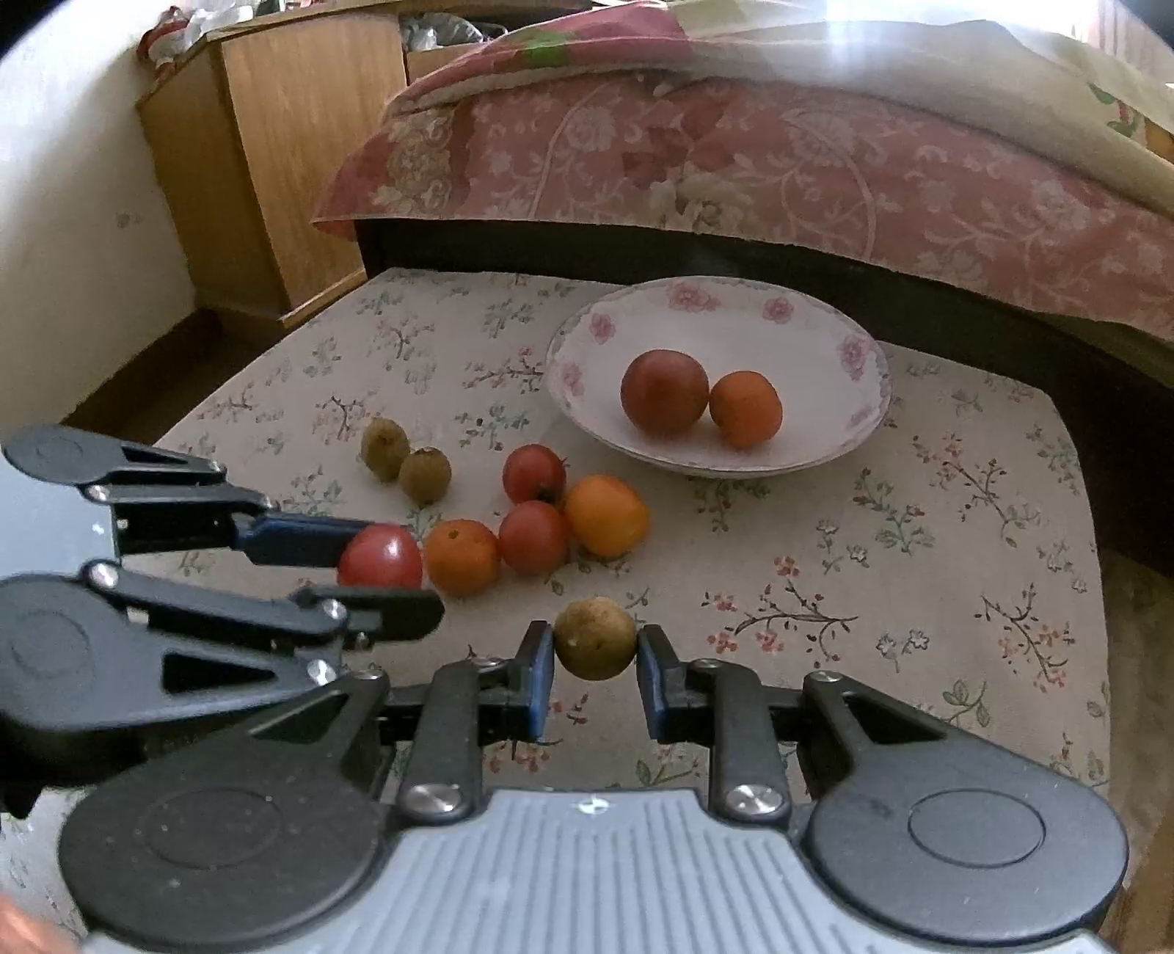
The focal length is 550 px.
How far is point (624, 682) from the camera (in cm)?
19.0
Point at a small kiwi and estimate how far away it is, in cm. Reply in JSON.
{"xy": [425, 475], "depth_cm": 24.9}
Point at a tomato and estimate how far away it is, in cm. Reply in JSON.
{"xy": [381, 555], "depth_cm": 16.8}
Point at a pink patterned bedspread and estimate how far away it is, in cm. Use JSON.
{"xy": [907, 190], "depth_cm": 25.1}
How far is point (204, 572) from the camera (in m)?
0.236
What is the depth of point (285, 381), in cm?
35.2
